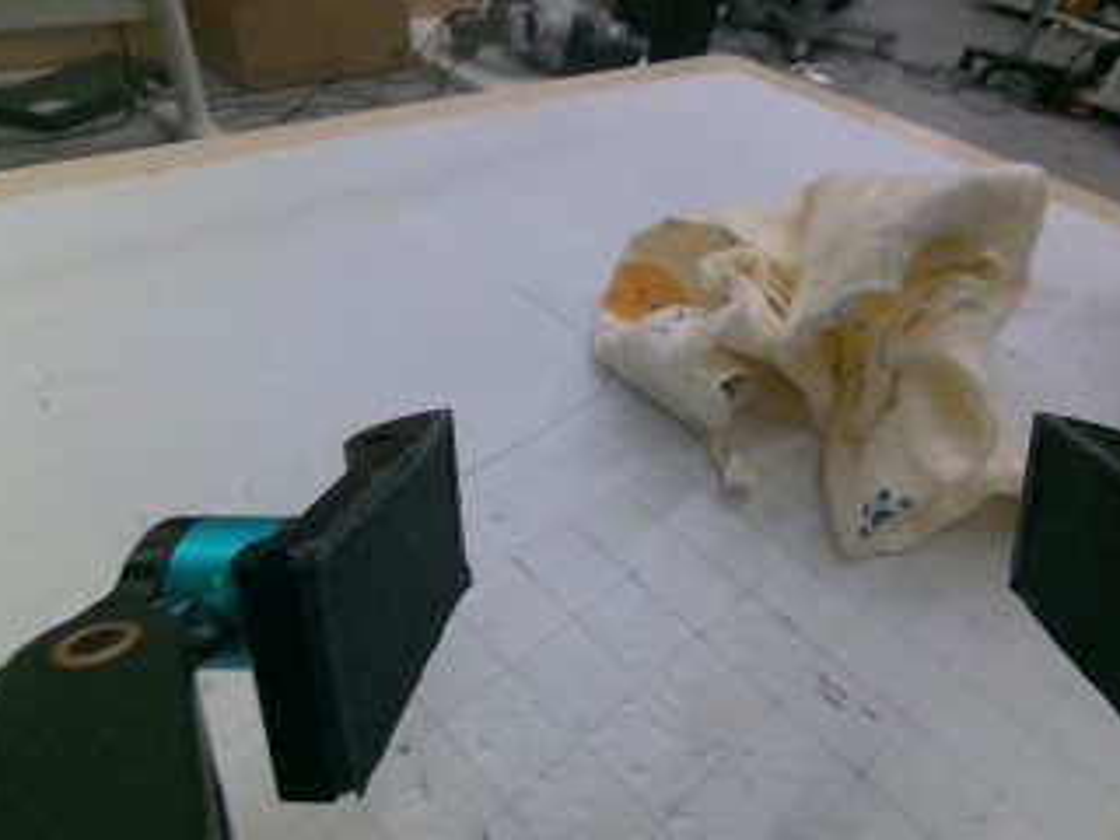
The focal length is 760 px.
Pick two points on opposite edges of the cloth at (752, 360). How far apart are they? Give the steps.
Real size: about 12.2 cm
Edges: (600, 360), (992, 360)
Size in pixels = 992 - 600 = 392 px
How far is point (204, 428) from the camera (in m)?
0.215
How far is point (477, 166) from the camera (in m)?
0.372
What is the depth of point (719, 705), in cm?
17.2
